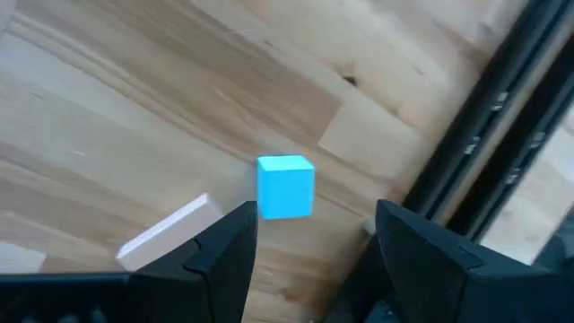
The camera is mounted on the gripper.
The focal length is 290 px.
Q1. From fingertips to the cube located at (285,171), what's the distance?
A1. approx. 2 inches

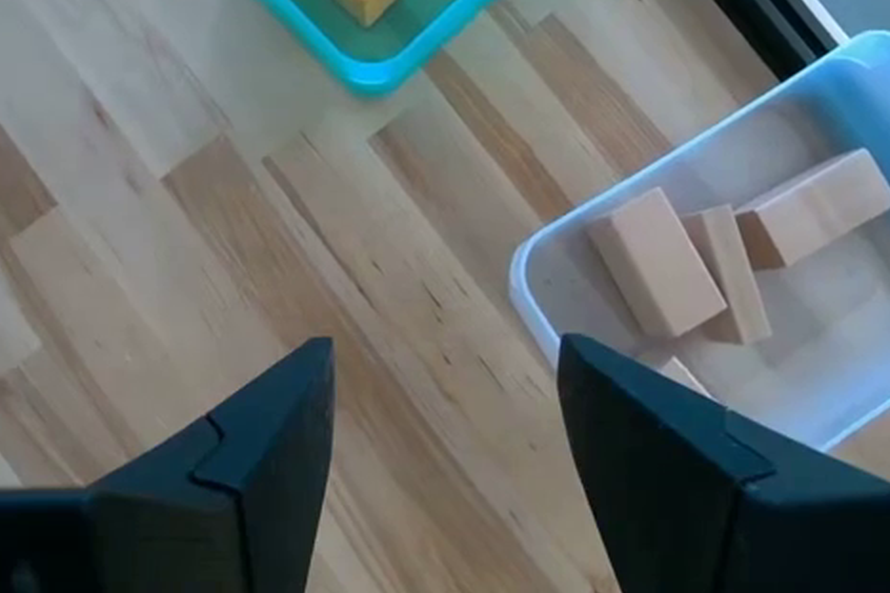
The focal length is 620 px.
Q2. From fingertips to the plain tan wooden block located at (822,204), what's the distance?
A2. approx. 10 inches

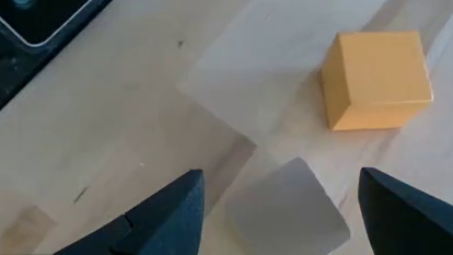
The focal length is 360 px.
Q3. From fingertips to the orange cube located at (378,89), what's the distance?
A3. approx. 2 inches

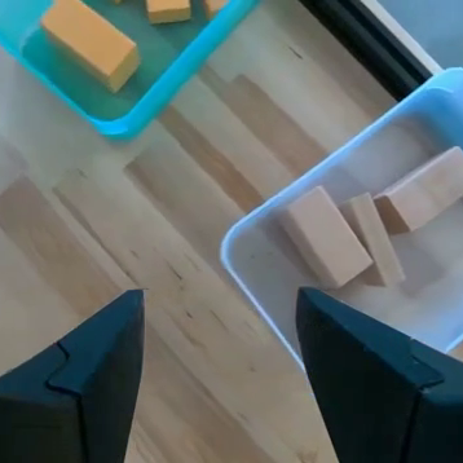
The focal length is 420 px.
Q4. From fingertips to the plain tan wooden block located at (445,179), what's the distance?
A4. approx. 9 inches

